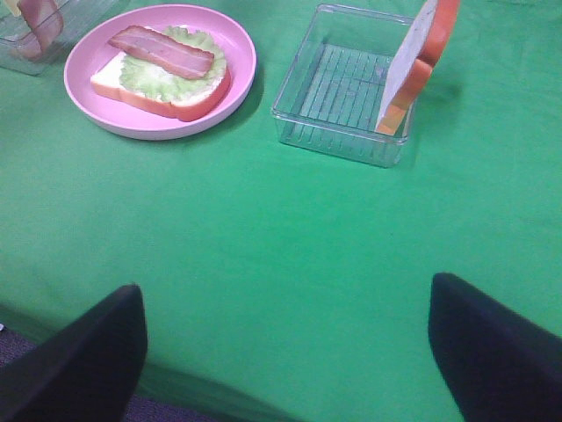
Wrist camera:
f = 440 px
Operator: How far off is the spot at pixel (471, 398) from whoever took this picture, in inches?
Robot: I'd estimate 3.9 inches.
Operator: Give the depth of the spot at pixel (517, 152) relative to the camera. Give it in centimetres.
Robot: The spot at pixel (517, 152) sits about 44.8 centimetres away.
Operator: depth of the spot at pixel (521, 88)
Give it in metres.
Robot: Estimated at 0.505 metres.
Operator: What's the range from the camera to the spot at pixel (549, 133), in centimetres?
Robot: Approximately 46.5 centimetres.
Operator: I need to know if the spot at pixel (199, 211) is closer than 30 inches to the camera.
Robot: Yes
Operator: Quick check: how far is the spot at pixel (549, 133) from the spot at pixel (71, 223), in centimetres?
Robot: I'd say 48.1 centimetres.
